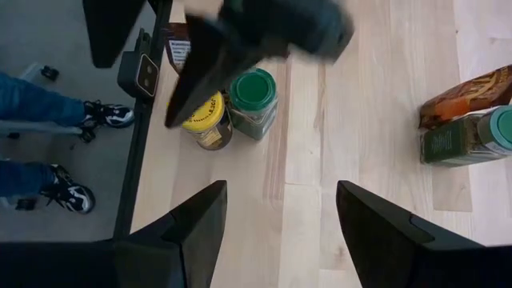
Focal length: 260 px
The packet at [472, 94] is located 0.275 meters from the end effector's fingertips.
In the left-right direction, the green-lidded jar at [254, 102] is displaced from the claw by 0.014 meters left.
Measured from the camera, the green-lidded jar at [254, 102] is 0.238 meters away.
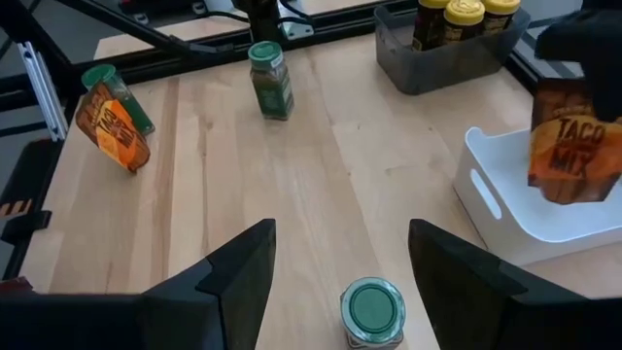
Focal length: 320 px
The green-lidded jar at [372, 311] is located 0.135 meters from the end effector's fingertips.
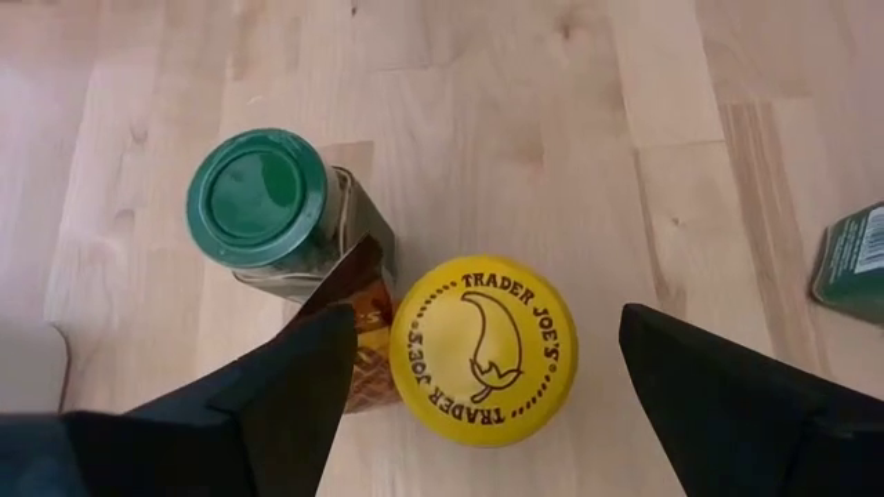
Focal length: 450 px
The lidded jar at [482, 349] is located 0.005 meters from the end effector's fingertips.
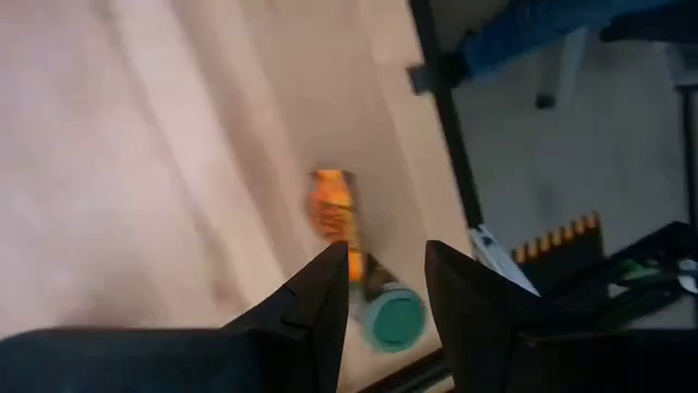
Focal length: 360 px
The flat orange packet at [333, 207] is located 0.140 meters from the end effector's fingertips.
